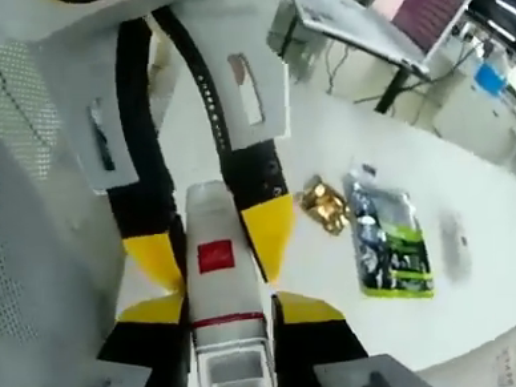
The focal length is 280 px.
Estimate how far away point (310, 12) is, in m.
0.420
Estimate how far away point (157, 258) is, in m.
0.112
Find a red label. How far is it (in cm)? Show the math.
Location: (217, 253)
Opposite edges: (198, 259), (232, 252)
Size in pixels = √((232 − 198)² + (259 − 252)²) = 35 px
Actual size ≈ 1.4 cm
Distance = focal length × actual size ÷ size in pixels = 280 × 1.4 ÷ 35 = 11.2 cm
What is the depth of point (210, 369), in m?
0.081
